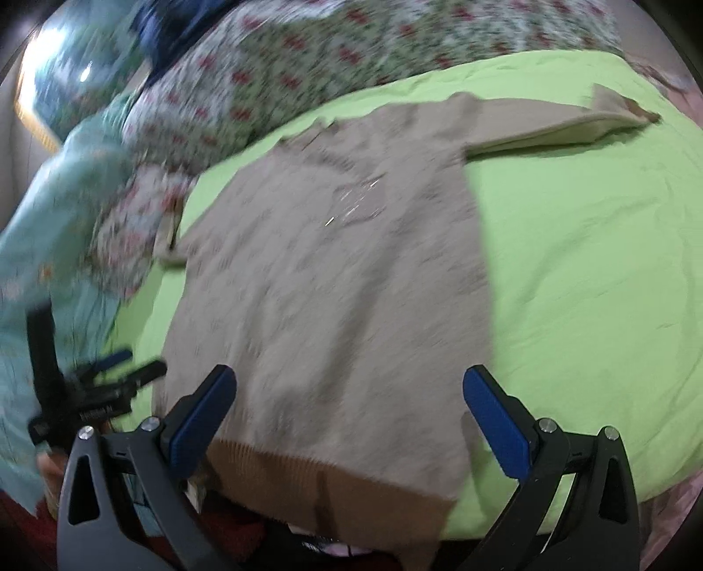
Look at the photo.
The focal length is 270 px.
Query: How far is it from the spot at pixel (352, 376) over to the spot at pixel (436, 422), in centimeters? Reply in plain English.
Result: Measured in 3D, the distance from the spot at pixel (352, 376) to the spot at pixel (436, 422) is 8.0 centimeters.
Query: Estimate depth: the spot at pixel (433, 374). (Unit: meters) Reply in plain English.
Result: The estimated depth of the spot at pixel (433, 374) from the camera is 0.169 meters.
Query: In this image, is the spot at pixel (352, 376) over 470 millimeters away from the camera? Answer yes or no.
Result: No
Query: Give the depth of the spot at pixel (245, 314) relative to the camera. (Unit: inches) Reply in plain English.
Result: The spot at pixel (245, 314) sits 10.6 inches from the camera.
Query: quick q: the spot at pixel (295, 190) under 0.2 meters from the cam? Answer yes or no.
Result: No
